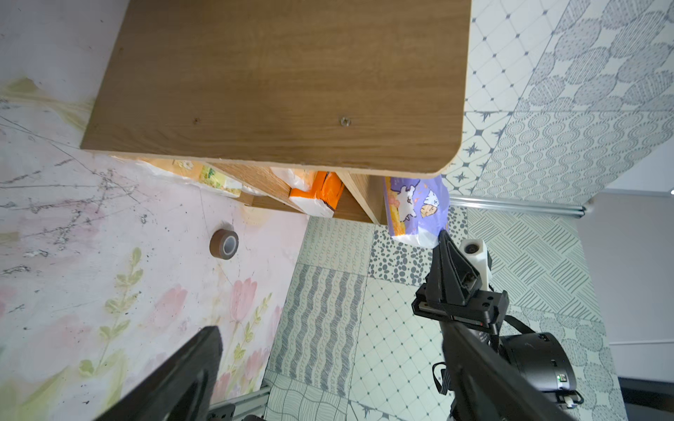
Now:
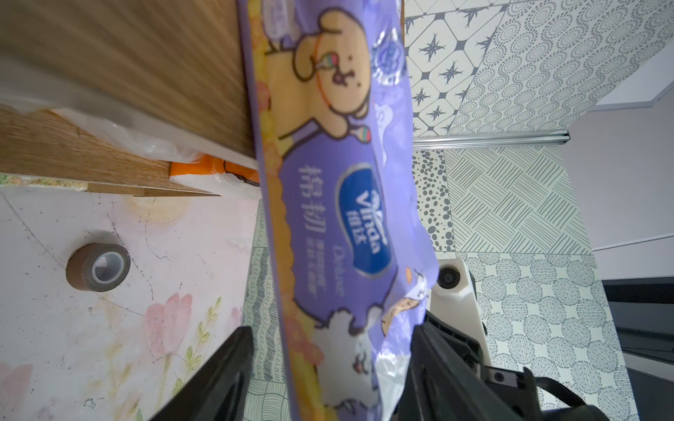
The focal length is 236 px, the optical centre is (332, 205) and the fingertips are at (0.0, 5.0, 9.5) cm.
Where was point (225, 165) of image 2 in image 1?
[321, 195]
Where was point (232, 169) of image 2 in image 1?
[323, 197]
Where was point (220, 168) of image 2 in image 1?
[318, 196]
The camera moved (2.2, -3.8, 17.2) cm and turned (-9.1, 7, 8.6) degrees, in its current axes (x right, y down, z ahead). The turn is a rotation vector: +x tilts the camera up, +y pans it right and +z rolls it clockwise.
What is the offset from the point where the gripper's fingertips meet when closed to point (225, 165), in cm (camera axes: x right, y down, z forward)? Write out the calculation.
Match in image 1: (321, 195)
Lens distortion: small
Without the rotation = (321, 195) rotated by (9.1, -7, -8.6) degrees = (287, 161)
Shift in x = 287 − 225 = 62 px
Pixels from centre = 287 − 332 = -45 px
Depth = (focal length × move right − pixels from centre × move ahead) ÷ shift = (236 × 2.2 − (-45) × 17.2) ÷ 62 = (519.2 − (-774)) ÷ 62 = 1293.2 ÷ 62 = 20.9 cm
Right of the camera ≈ -9.4 cm
Down from the camera ≈ -3.3 cm
Offset = (right, down, depth) − fingertips = (-9.4, -3.3, 20.9) − (0.0, 5.0, 9.5) = (-9.4, -8.3, 11.4) cm
Between the fingers? no
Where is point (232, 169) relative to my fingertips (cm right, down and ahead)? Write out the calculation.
Match in image 1: (323, 197)
Lens distortion: small
Without the rotation = (323, 197) rotated by (9.1, -7, -8.6) degrees = (289, 162)
Shift in x = 289 − 232 = 57 px
Pixels from centre = 289 − 332 = -43 px
Depth = (focal length × move right − pixels from centre × move ahead) ÷ shift = (236 × 2.2 − (-43) × 17.2) ÷ 57 = (519.2 − (-739.6)) ÷ 57 = 1258.8 ÷ 57 = 22.1 cm
Right of the camera ≈ -9.3 cm
Down from the camera ≈ -3.1 cm
Offset = (right, down, depth) − fingertips = (-9.3, -3.1, 22.1) − (0.0, 5.0, 9.5) = (-9.3, -8.1, 12.6) cm
Between the fingers? no
